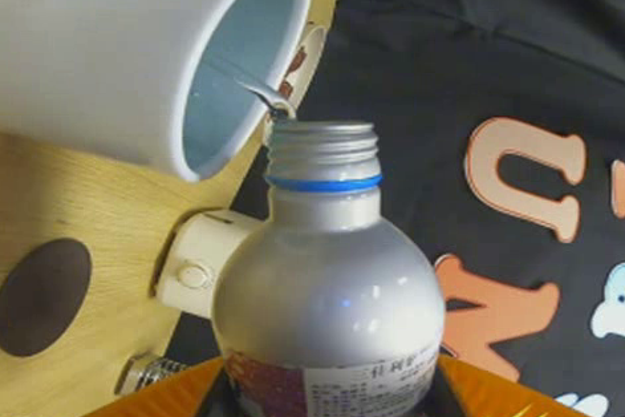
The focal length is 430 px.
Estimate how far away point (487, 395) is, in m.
0.106
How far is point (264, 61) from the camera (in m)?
0.121
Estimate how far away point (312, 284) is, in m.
0.099
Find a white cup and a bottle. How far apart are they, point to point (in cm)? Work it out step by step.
White cup: at (74, 41), depth ≈ 5.7 cm
Bottle: at (328, 298), depth ≈ 9.7 cm
Offset in the image plane ≈ 6.8 cm
Depth offset = 9.7 - 5.7 = 4.0 cm
Total distance = √(offset in the image plane² + depth offset²) = √(6.8² + 4.0²) = 7.9 cm
